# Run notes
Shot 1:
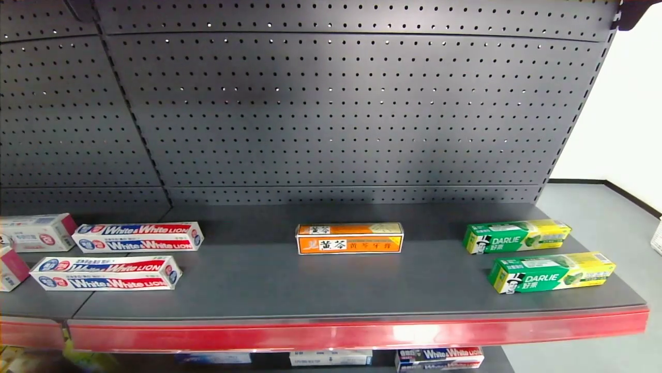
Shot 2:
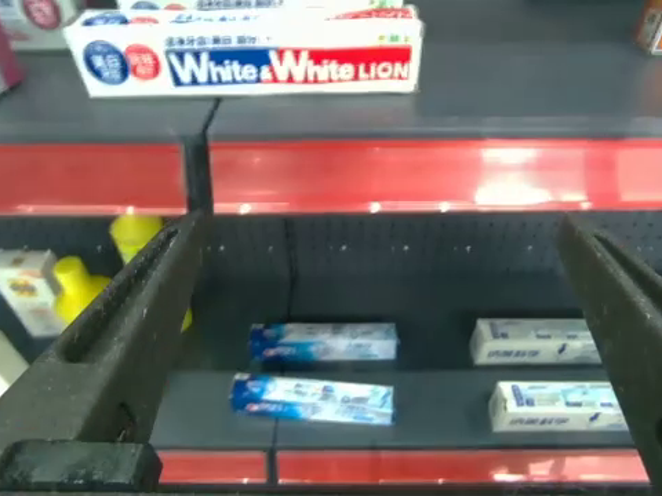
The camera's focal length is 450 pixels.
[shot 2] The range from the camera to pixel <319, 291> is 676 millimetres.
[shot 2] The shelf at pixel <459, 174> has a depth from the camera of 240 millimetres.
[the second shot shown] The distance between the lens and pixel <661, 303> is 90 millimetres.
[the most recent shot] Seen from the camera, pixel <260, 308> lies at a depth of 655 millimetres.
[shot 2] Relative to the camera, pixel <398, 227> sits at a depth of 676 millimetres.
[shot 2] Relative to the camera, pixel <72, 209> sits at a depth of 261 millimetres.
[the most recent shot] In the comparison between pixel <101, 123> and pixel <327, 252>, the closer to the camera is pixel <101, 123>.
